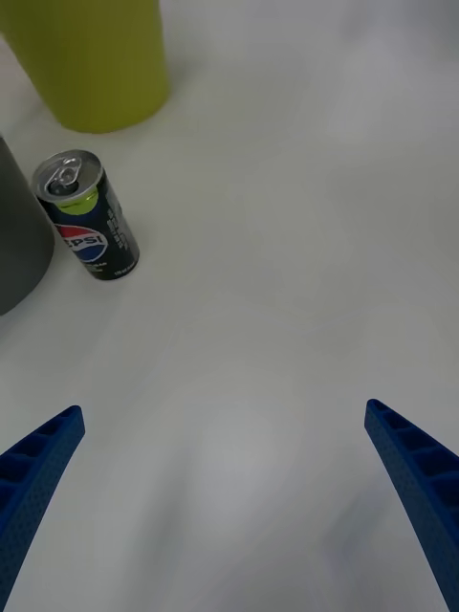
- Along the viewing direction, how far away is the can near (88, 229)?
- ~29 centimetres.
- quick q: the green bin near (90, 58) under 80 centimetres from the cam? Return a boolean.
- True
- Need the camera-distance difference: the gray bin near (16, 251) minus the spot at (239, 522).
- ~7 centimetres.
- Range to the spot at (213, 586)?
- ~23 centimetres.
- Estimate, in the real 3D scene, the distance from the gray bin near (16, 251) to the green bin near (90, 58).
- ~21 centimetres.
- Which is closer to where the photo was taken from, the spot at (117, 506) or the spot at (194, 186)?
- The spot at (117, 506).
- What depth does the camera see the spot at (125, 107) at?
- ~43 centimetres.
